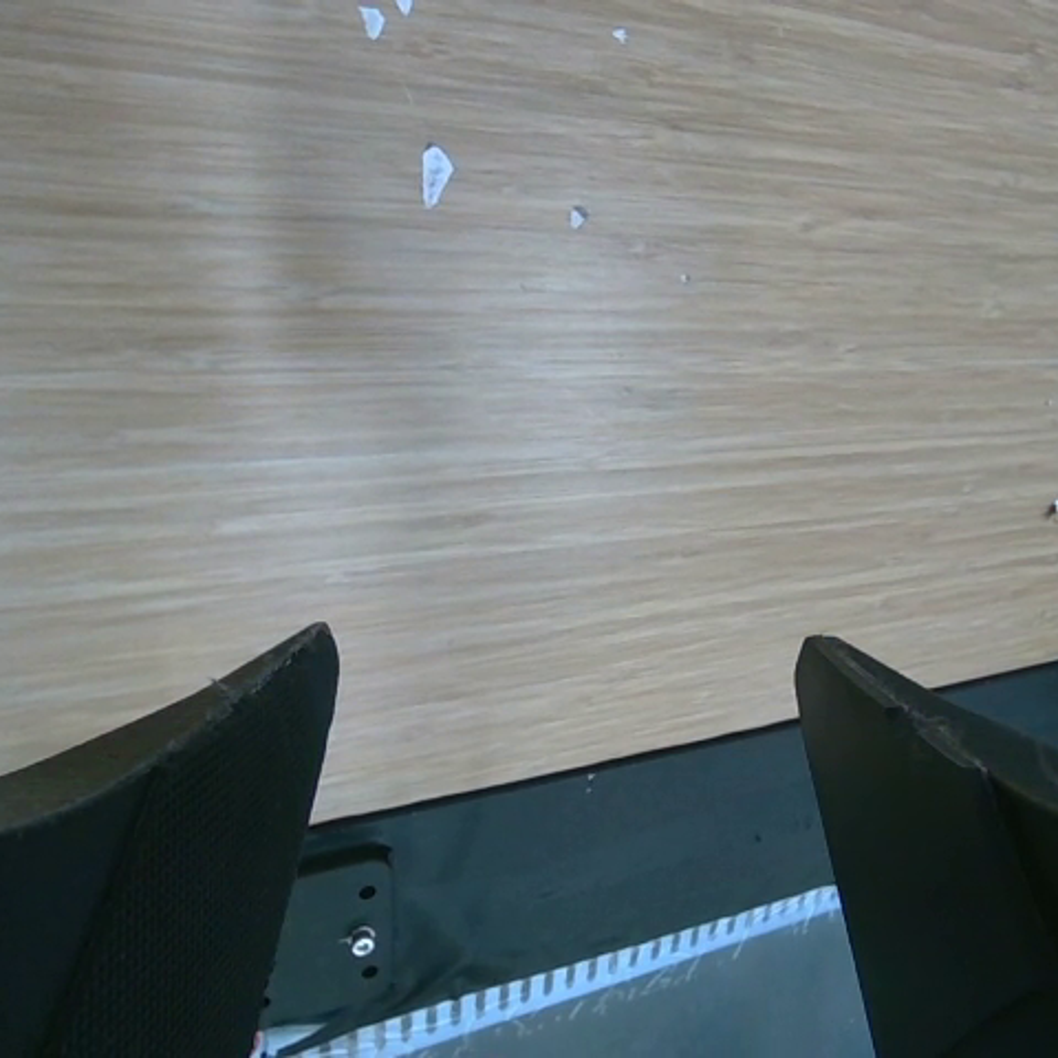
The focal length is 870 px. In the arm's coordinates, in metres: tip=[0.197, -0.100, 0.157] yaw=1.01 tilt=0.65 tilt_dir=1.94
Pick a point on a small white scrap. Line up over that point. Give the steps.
Small white scrap: pixel (437, 164)
Spot straight below the gripper: (384, 439)
Gap right in the image ≈ 0.021 m
Gap up in the image ≈ 0.081 m
Image right, in the arm's axes = (cos(yaw), sin(yaw)) = (cos(1.01), sin(1.01)) = (0.532, 0.847)
Image up, in the arm's axes = (-sin(yaw), cos(yaw)) = (-0.847, 0.532)
Move = gap right × image right + gap up × image up = 0.021 × (0.532, 0.847) + 0.081 × (-0.847, 0.532) = (-0.057, 0.061) m
Goal = tip + move = (0.197, -0.100) + (-0.057, 0.061) = (0.140, -0.039) m
Length of the move = √((-0.057)² + 0.061²) = 0.083 m
Lined up before the move (within 0.02 m)? 0.083 ≥ 0.02, so no
